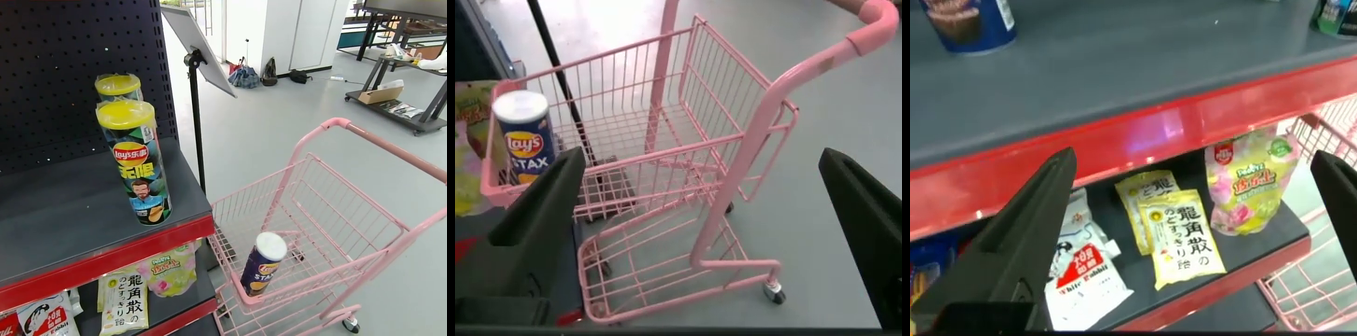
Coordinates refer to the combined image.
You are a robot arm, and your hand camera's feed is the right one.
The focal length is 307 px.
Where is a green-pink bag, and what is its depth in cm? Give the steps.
Pixel: (1254, 187)
Edge pixels: (1207, 185), (1290, 176)
Size in pixels = √((1290 - 1207)² + (185 - 176)²) = 83 px
True size ≈ 15.7 cm
Depth = focal length · true size / size in pixels = 307 · 15.7 / 83 = 58.1 cm
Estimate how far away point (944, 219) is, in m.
0.19
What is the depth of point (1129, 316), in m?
0.52
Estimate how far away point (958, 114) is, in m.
0.22
